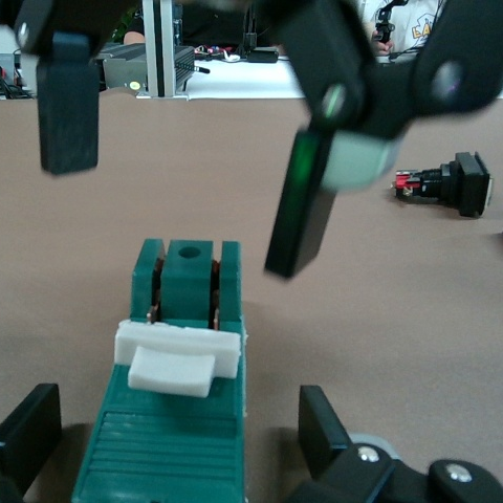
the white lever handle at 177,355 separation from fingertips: 0.05 m.
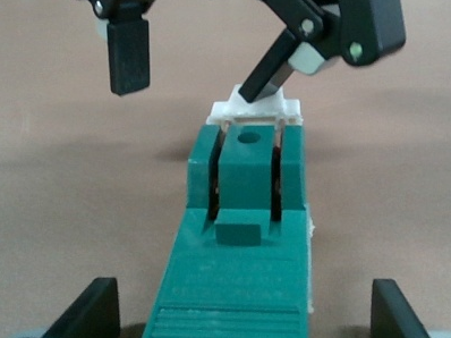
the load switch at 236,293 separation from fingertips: 0.04 m.
